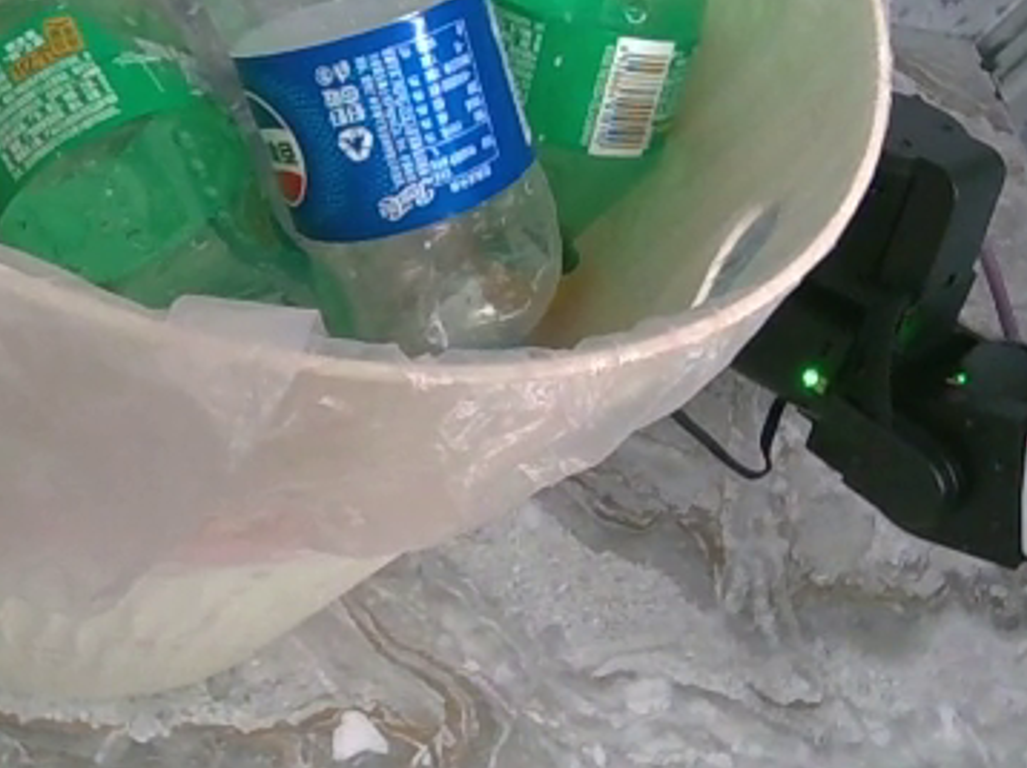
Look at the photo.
> Would tapping the bin near (81, 491) from the right move it closer to the middle of the image?
No.
> Should a centred tool travel towards or away from the right side of the frame to grab the bin near (81, 491)?
Away from.
